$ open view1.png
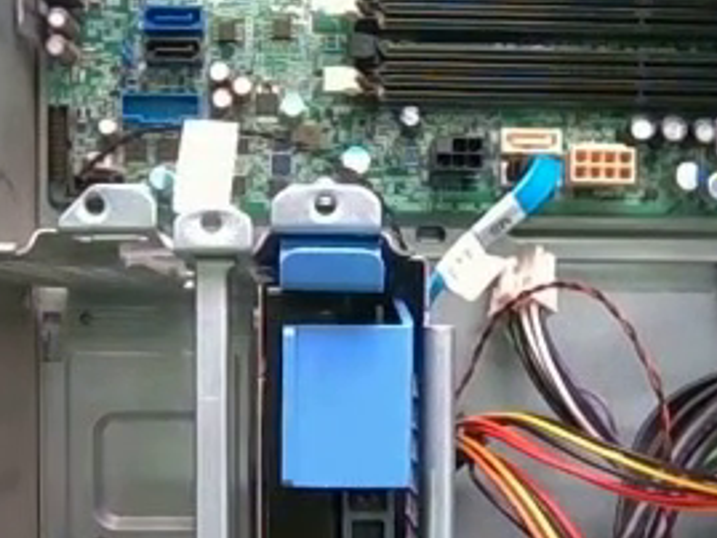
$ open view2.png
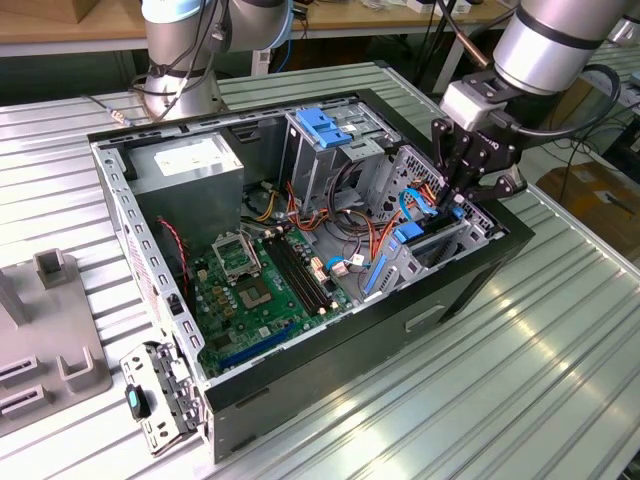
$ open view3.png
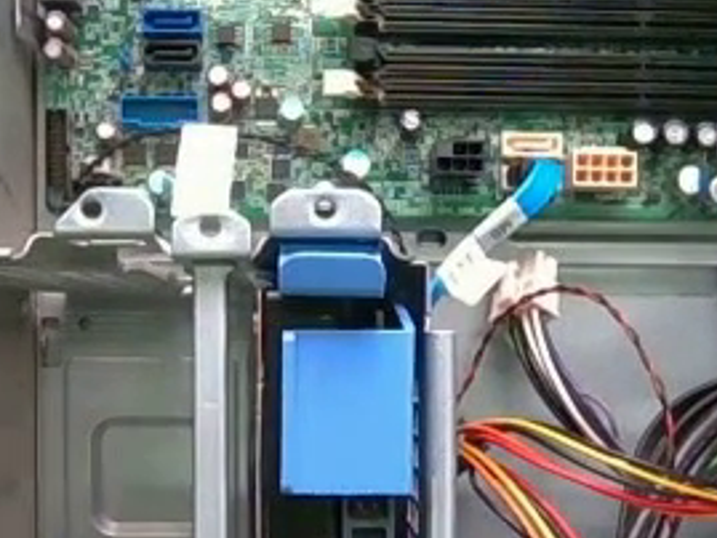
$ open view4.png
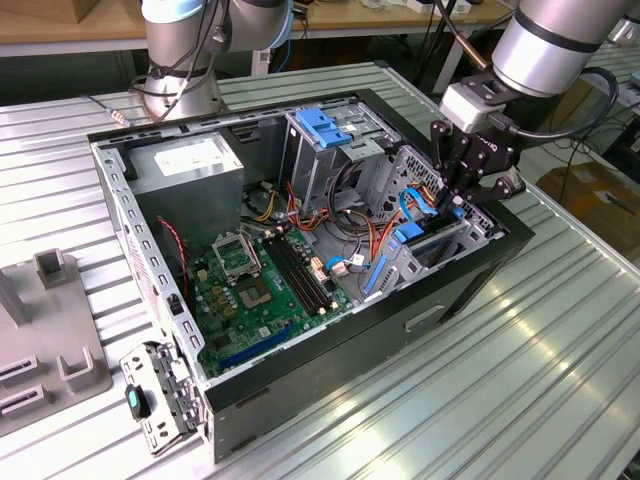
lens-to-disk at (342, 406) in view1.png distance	16.6 cm
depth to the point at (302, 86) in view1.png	30.9 cm
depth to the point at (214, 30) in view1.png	30.9 cm
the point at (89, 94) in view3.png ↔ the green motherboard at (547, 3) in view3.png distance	13.3 cm
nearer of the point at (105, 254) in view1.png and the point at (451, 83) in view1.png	the point at (105, 254) in view1.png
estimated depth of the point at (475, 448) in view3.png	27.9 cm
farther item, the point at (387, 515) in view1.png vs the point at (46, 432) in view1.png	the point at (46, 432) in view1.png
